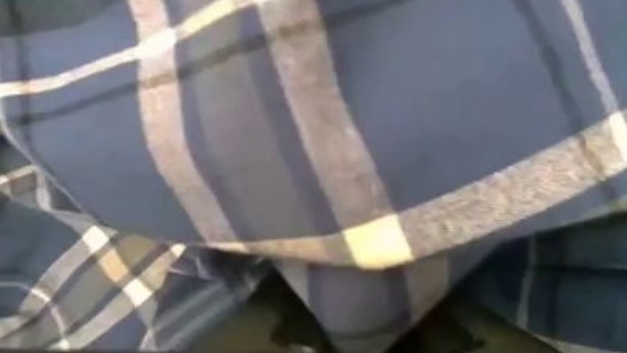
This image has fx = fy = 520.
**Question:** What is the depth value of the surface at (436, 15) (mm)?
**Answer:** 68 mm.

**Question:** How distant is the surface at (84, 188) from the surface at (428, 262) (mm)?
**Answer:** 53 mm.

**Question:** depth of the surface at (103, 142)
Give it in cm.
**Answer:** 7.7 cm.

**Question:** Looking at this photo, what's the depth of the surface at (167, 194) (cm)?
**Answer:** 7.4 cm.

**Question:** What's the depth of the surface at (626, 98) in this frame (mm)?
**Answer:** 69 mm.

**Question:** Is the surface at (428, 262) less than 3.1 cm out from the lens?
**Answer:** No.

